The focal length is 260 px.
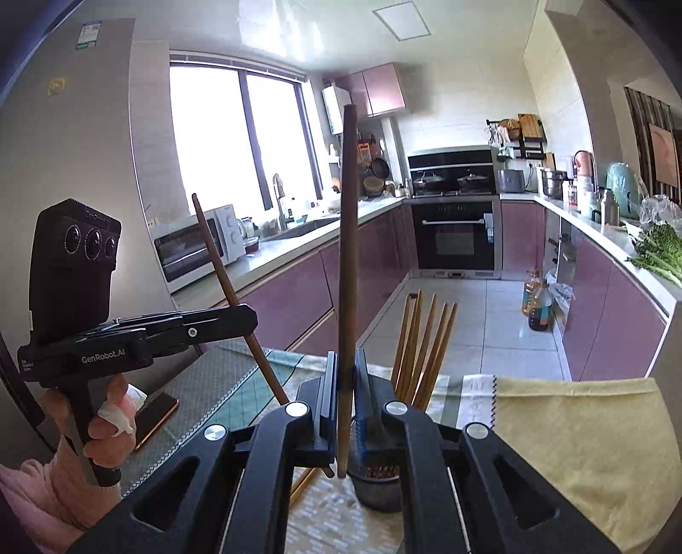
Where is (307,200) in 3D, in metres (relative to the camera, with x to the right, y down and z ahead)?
(-0.267, -0.729, 1.934)

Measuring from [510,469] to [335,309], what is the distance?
1310mm

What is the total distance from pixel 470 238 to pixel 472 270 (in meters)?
0.30

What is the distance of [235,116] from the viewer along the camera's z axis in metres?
1.43

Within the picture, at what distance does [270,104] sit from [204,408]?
7.383 feet

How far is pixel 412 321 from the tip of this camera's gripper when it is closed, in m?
0.12

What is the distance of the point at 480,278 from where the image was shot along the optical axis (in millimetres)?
2187

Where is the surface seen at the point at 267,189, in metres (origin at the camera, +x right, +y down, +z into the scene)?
(-0.551, -0.777, 1.767)

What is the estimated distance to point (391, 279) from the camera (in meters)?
2.13

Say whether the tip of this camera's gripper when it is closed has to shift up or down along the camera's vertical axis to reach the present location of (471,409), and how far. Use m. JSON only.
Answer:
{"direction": "down", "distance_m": 0.119}

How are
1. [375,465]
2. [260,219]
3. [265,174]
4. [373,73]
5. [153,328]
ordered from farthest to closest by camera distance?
[373,73]
[265,174]
[260,219]
[153,328]
[375,465]

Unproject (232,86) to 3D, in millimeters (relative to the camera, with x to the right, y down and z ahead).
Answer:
(-802, -1515, 1327)

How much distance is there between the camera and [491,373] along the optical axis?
3.978 feet

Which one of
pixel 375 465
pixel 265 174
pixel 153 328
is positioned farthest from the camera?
pixel 265 174

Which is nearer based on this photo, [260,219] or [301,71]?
[260,219]

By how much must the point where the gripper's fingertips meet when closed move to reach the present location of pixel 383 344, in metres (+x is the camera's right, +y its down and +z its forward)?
(0.273, 0.291, 1.568)

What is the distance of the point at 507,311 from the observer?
1664 millimetres

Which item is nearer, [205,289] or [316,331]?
[205,289]

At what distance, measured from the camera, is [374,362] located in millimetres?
1550

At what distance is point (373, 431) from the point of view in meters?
0.07

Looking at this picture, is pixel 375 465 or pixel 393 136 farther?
pixel 393 136

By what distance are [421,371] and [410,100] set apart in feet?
9.78

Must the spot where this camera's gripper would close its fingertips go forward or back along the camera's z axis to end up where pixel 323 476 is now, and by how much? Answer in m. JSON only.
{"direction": "forward", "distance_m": 0.131}

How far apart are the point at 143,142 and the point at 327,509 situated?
1.45 meters

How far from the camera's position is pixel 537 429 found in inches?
8.91

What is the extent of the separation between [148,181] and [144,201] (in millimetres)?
97

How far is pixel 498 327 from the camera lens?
1533mm
